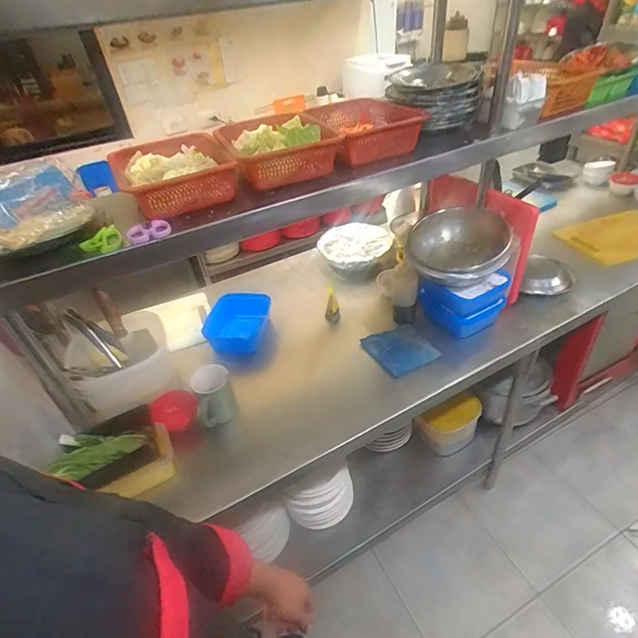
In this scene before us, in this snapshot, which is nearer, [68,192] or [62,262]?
[62,262]

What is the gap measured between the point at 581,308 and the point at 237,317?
100.0 cm

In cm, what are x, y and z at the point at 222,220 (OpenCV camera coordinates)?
(-17.8, -18.2, 74.3)

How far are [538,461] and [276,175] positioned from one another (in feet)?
5.192

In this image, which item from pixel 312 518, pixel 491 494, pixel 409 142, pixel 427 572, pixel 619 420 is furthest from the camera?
pixel 619 420

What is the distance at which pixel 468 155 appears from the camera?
0.941m

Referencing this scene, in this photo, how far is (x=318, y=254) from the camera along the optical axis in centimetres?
138.9

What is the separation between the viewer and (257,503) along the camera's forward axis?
43.55 inches

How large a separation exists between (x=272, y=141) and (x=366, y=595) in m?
1.417

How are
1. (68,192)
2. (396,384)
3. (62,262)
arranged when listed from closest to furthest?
(62,262) → (68,192) → (396,384)

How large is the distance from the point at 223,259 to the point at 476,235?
147.9 centimetres

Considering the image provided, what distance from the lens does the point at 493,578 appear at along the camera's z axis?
1359mm

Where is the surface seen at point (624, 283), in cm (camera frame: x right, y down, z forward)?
(92.0, -10.6, 121.0)

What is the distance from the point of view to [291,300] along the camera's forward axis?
1.275 meters

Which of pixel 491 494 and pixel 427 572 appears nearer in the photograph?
pixel 427 572

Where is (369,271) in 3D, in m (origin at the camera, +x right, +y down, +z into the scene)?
(0.166, -0.157, 1.316)

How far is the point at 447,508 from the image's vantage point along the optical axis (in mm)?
1514

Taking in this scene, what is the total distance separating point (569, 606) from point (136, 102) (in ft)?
9.770

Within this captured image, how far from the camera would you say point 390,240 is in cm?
131.8

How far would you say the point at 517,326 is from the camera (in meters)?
1.101

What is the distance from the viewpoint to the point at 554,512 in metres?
1.519

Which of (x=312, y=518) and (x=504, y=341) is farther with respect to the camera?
(x=312, y=518)

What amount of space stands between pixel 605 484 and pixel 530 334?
0.968 m
